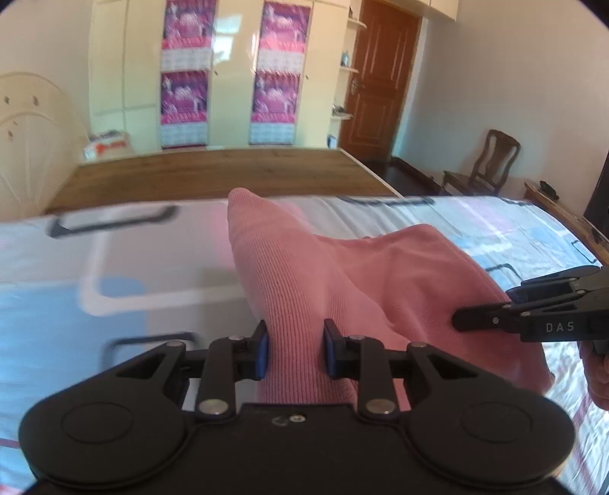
The image puts point 253,159 at a depth of 1.8 m.
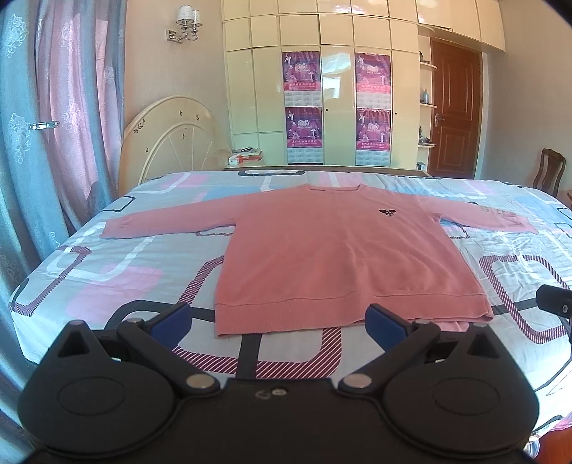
The image puts point 269,233 at a depth of 0.6 m.
